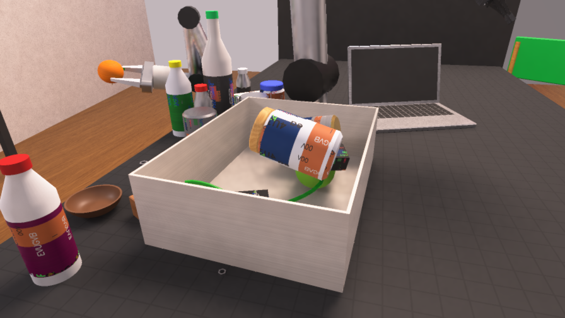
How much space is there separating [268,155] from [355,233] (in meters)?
0.18

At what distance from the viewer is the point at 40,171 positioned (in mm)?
2414

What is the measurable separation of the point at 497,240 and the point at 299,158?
32.7cm

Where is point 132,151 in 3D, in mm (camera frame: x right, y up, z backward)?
(-1196, 63, -2705)

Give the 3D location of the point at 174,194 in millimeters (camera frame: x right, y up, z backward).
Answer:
(-142, -47, -450)

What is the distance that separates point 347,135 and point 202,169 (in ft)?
1.07

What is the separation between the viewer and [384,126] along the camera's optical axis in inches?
36.07

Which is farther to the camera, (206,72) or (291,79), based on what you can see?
(206,72)

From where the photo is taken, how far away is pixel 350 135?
0.76m

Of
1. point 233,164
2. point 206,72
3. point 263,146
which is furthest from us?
point 206,72

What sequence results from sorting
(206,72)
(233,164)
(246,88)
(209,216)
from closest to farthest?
(209,216)
(233,164)
(206,72)
(246,88)

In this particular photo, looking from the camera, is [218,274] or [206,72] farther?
[206,72]

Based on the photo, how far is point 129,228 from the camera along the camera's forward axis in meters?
0.55

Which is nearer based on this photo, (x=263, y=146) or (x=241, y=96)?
(x=263, y=146)

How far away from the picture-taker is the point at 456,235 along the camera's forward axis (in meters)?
0.53

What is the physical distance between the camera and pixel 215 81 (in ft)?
2.85

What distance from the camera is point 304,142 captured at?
475 mm

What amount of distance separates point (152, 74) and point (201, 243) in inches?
26.33

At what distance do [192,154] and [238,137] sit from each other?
18.7cm

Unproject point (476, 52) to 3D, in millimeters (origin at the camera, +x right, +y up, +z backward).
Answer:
(949, 520, -1664)

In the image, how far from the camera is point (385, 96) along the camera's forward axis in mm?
1079

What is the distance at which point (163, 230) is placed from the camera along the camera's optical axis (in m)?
0.49

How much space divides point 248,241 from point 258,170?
0.29 meters
